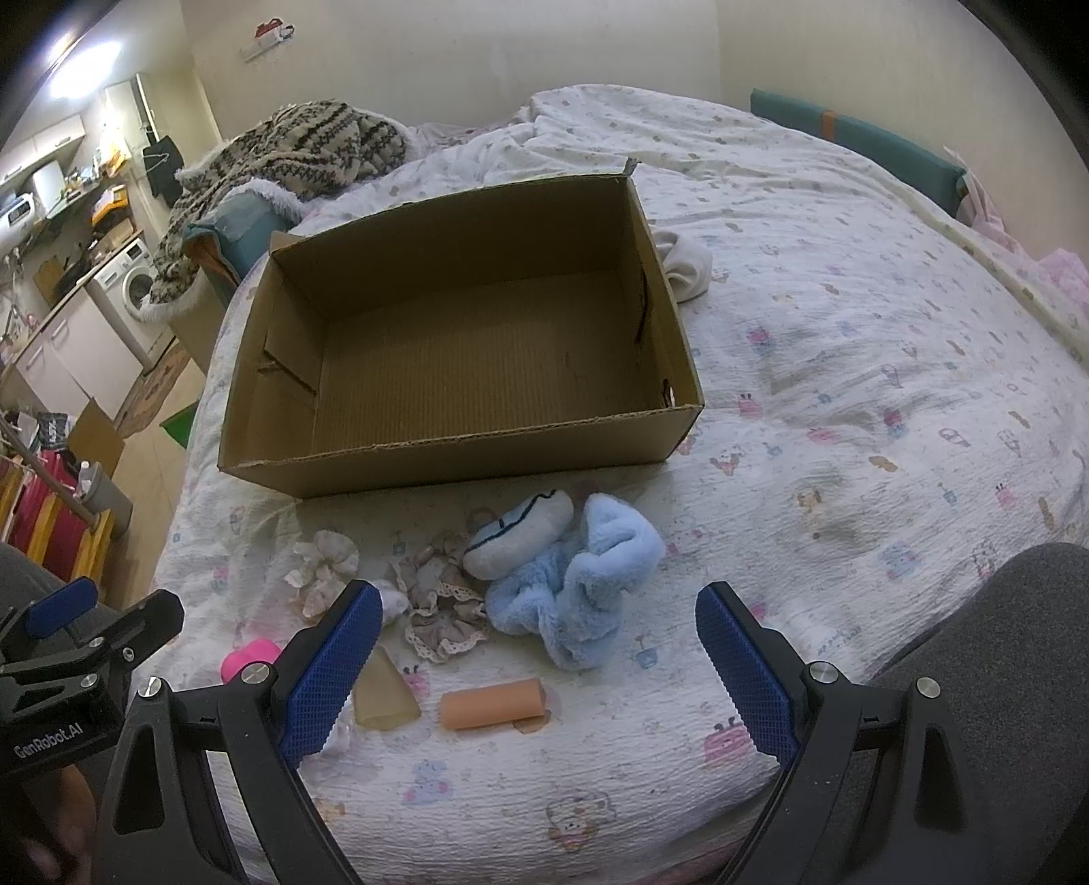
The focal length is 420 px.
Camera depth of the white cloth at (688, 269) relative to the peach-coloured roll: farther.
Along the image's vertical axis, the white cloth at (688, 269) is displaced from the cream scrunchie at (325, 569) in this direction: up.
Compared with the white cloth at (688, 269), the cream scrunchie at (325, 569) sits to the left in the photo.
